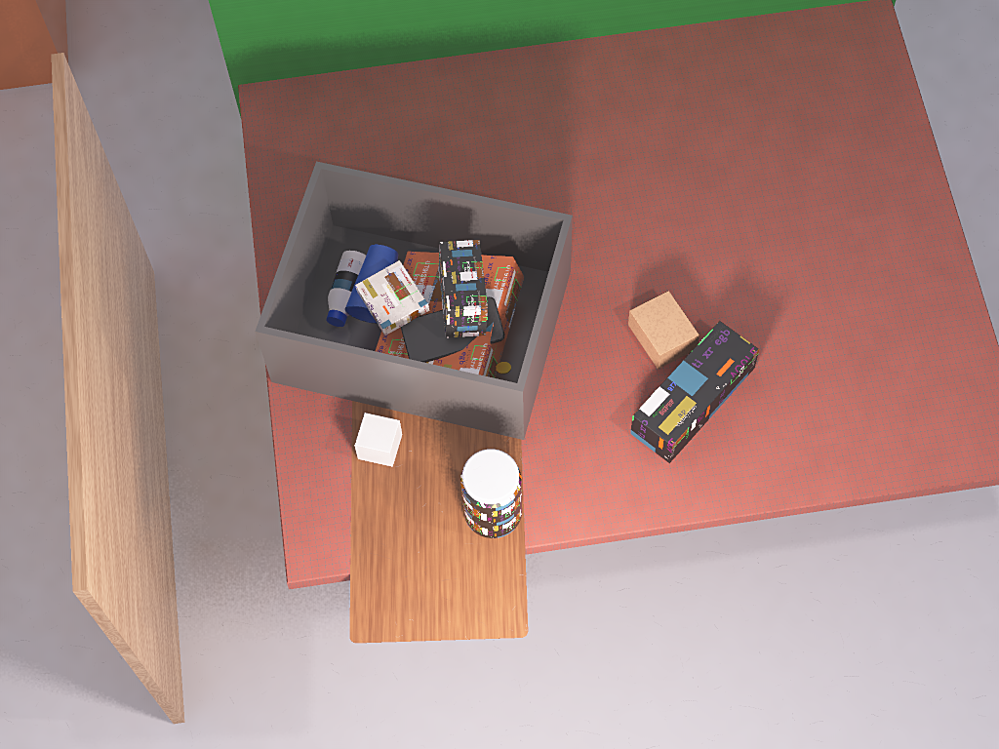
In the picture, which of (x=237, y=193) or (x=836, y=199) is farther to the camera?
(x=237, y=193)

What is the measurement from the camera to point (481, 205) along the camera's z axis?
2.576m

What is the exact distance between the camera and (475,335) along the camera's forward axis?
2.535 meters

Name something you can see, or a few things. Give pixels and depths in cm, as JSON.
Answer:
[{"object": "bottle", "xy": [343, 286], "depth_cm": 264.9}, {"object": "box", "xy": [662, 330], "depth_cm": 260.5}]

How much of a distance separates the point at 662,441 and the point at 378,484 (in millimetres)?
428

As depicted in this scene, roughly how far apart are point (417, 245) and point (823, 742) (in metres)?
1.121

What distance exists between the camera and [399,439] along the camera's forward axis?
2.576 m

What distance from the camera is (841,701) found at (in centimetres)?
300.8

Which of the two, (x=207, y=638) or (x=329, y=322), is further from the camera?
(x=207, y=638)

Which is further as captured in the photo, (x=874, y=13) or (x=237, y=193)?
(x=237, y=193)

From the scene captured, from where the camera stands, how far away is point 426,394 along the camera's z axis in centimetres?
252.5

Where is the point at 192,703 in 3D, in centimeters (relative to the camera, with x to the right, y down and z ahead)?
(-54.2, 58.2, 303.2)

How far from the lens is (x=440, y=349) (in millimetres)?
2543

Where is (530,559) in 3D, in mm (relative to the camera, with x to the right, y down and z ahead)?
(56, 338, 3136)

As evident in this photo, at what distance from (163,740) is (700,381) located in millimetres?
1181

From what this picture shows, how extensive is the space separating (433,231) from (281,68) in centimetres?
42.3

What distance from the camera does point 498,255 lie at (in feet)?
8.857

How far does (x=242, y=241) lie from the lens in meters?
3.444
